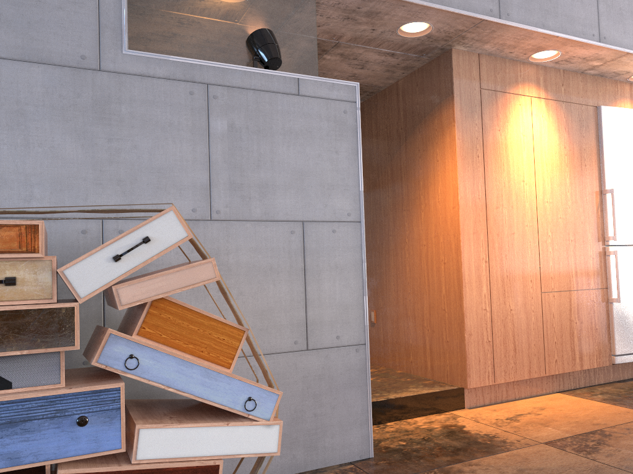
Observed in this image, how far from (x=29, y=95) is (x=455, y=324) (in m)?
3.09

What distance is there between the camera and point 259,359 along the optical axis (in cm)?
219

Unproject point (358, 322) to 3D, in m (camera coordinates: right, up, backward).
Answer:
(0.11, -0.42, -3.09)

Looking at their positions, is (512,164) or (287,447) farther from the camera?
(512,164)

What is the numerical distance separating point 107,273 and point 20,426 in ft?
1.75

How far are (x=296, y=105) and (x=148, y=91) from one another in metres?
0.77

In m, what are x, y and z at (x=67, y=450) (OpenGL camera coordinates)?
(-0.87, -0.64, -1.75)

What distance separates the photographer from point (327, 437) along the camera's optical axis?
9.73ft

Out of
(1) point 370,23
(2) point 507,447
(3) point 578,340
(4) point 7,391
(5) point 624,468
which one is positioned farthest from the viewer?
(3) point 578,340

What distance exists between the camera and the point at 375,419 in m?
3.72

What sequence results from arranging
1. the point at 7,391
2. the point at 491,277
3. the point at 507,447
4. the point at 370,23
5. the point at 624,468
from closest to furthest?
the point at 7,391 < the point at 624,468 < the point at 507,447 < the point at 370,23 < the point at 491,277

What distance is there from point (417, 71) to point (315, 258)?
2.30m

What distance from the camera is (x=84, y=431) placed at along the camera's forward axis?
177 centimetres

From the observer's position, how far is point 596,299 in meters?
4.71

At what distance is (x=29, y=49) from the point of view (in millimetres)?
2422

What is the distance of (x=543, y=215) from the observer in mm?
4477

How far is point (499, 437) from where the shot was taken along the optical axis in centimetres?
334

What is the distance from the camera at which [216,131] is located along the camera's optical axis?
2.78 m

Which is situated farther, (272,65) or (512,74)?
(512,74)

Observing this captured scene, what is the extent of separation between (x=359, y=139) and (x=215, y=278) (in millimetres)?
1520

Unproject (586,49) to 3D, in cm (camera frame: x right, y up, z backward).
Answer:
(192, 156, -425)

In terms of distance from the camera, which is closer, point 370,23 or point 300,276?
point 300,276

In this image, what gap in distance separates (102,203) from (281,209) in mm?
875
